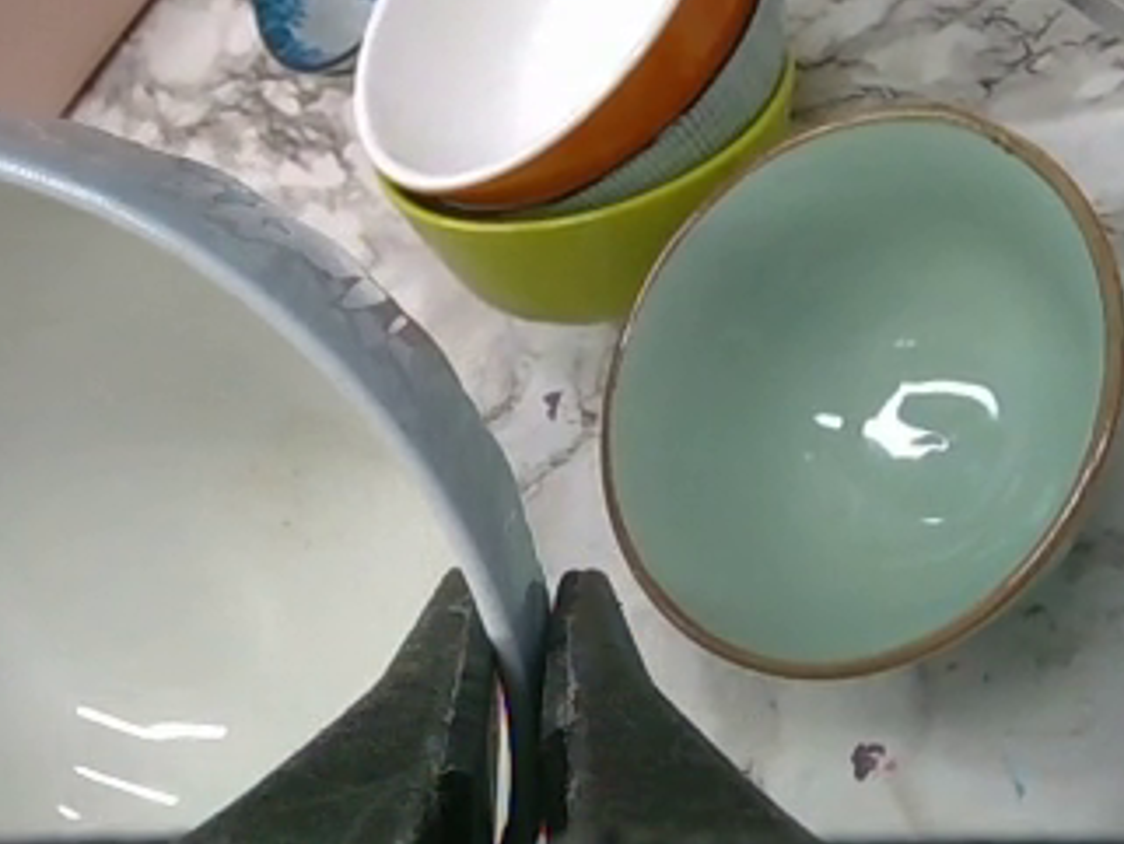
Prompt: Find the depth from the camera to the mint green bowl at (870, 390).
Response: The camera is 337 millimetres from the mint green bowl at (870, 390).

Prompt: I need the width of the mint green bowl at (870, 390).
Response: Best guess: 118 millimetres.

